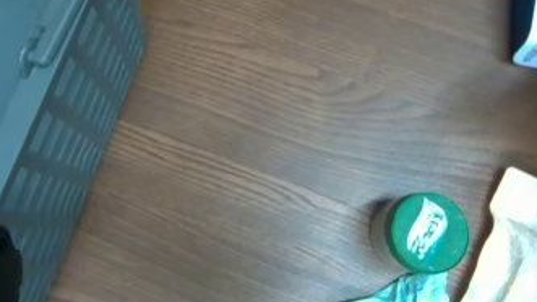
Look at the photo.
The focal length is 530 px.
**Question:** Should a person facing the camera turn left to look at the green ribbed lid?
**Answer:** yes

**Question:** If the photo were rotated a quarter turn counterclockwise, would the green ribbed lid end up nearer the top or bottom?
**Answer:** top

